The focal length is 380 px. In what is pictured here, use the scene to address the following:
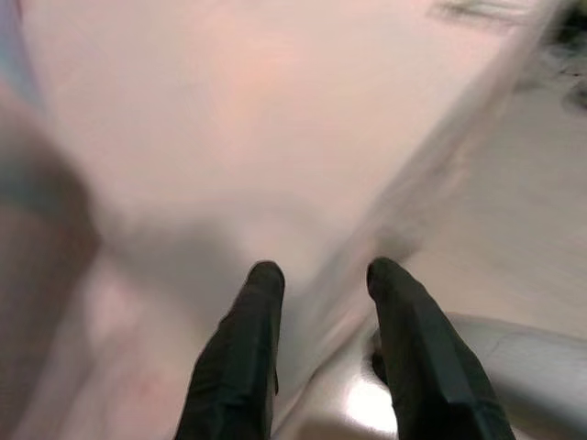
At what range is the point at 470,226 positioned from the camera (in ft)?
2.883

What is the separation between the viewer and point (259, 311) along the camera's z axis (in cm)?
7.7

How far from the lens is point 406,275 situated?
10.5 cm

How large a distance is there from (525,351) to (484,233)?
0.637m

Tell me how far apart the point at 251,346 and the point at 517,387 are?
0.956 ft

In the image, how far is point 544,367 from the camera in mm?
279

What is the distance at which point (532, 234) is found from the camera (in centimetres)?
86.4

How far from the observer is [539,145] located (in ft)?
2.932

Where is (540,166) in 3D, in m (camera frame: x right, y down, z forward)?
(0.586, -0.127, 0.892)

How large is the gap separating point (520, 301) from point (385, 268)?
88.1cm

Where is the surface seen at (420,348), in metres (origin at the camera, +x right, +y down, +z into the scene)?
(0.022, 0.023, 0.066)

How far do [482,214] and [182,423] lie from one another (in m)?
0.940

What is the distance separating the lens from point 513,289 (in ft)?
2.751

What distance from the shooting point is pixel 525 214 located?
875mm

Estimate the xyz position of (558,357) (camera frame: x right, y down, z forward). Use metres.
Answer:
(0.198, 0.105, 0.281)

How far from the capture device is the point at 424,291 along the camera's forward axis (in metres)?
0.099
